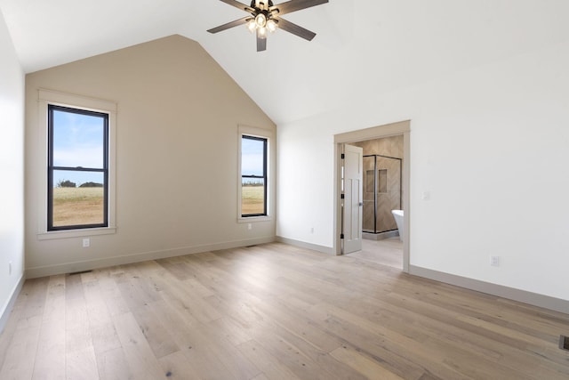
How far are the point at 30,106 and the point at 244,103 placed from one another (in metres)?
3.31

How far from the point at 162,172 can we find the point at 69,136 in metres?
1.32

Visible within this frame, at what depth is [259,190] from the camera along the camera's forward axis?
235 inches

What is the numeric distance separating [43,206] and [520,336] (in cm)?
545

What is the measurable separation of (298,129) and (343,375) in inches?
181

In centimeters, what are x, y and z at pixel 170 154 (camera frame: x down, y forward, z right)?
(-61, 464, -197)

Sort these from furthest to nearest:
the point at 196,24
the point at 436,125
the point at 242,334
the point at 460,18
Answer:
the point at 196,24
the point at 436,125
the point at 460,18
the point at 242,334

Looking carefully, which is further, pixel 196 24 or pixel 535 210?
pixel 196 24

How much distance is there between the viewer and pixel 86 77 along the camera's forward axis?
12.8 feet

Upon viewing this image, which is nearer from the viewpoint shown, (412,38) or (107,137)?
(412,38)

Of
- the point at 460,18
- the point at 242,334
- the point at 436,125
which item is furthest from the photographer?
the point at 436,125

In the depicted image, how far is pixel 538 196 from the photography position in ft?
9.27

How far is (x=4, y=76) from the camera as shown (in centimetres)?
235

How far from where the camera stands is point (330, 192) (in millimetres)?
5020

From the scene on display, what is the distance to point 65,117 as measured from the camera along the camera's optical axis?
3.87m

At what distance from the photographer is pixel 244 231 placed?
5.60m

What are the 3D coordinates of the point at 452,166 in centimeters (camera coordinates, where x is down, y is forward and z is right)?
(-29, 343, 215)

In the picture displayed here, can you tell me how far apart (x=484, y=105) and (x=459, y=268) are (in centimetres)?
200

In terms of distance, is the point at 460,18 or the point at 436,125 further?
the point at 436,125

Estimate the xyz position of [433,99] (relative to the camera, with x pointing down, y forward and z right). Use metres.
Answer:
(-1.21, 3.61, 1.99)

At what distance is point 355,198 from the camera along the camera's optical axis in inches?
209

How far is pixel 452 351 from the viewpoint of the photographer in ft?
6.60

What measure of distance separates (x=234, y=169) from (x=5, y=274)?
354 cm
